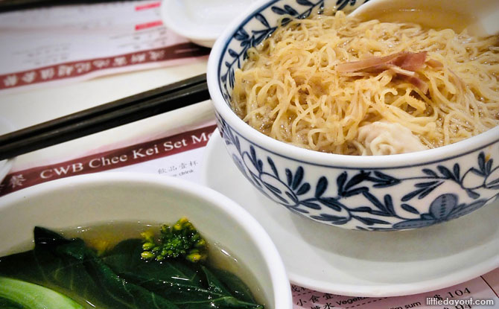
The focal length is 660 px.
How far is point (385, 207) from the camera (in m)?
0.260
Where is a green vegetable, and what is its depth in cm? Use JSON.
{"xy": [176, 243], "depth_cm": 29.1}
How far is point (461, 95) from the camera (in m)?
0.292
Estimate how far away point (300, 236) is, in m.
0.306
